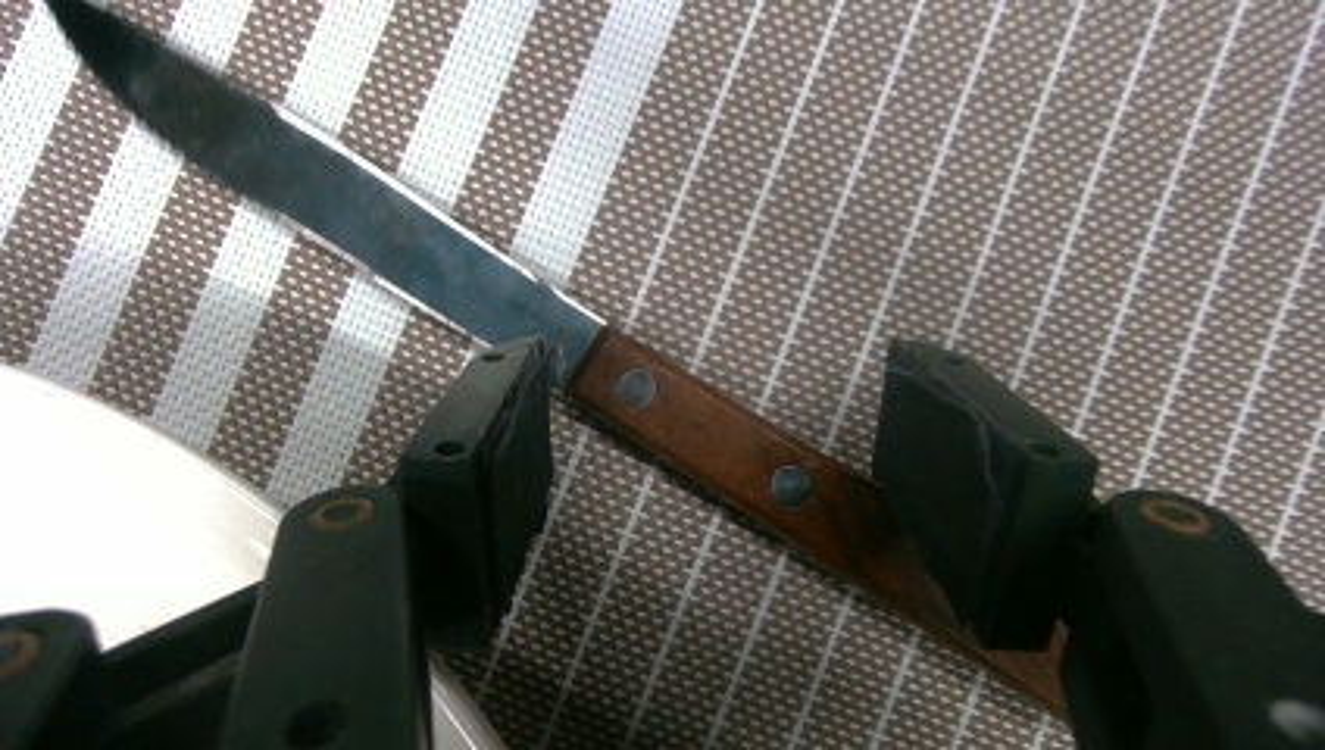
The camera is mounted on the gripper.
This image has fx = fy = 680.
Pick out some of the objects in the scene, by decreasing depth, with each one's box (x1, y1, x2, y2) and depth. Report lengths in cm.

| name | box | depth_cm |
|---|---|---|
| knife with wooden handle | [47, 0, 1066, 716] | 10.3 |
| white plate | [0, 366, 500, 747] | 8.0 |

